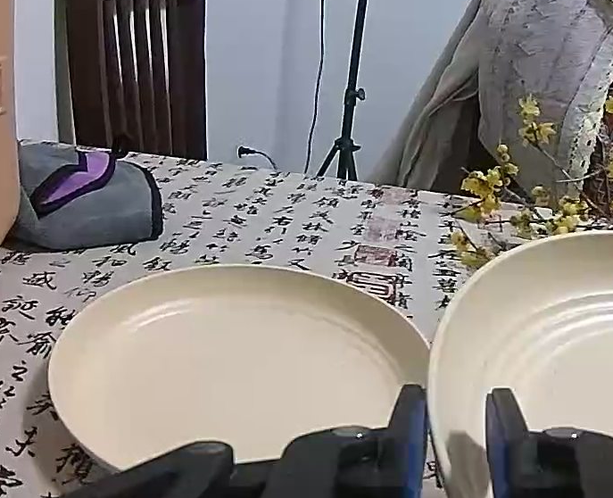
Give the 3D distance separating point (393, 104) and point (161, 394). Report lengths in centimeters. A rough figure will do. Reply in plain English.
The segment joining point (393, 104) and point (161, 394) has a length of 159 centimeters.
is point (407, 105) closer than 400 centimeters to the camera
Yep.
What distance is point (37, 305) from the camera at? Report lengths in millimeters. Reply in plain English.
The camera sees point (37, 305) at a depth of 417 millimeters.
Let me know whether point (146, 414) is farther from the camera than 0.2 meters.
Yep.
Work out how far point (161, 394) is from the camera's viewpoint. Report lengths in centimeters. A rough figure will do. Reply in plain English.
From the viewpoint of this photo, point (161, 394) is 35 centimeters away.
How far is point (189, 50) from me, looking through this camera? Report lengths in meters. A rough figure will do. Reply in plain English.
From the lens, point (189, 50) is about 1.11 meters away.
